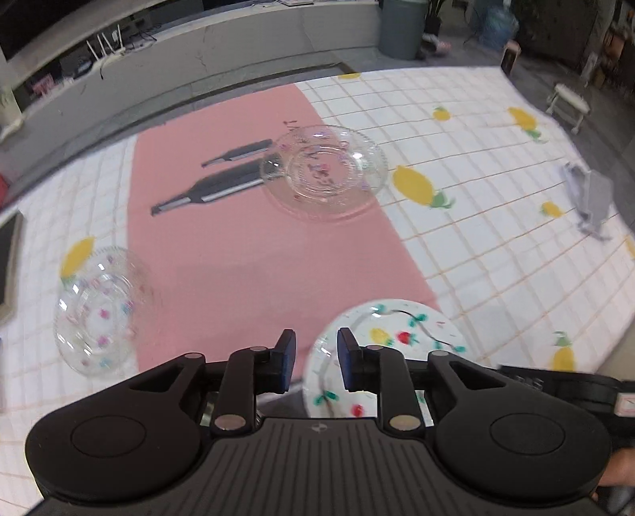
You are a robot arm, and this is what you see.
What distance is the surface at (260, 78) from the camera at? Roughly is fine. Answer: approx. 1.21 metres
What distance is the surface at (90, 423) from the camera at? Roughly is fine. Answer: approx. 0.05 metres
What distance is the surface at (372, 129) from the camera at? Roughly is fine. Answer: approx. 0.38 metres
What distance is the surface at (246, 87) from the camera at? Roughly is fine. Answer: approx. 1.17 metres
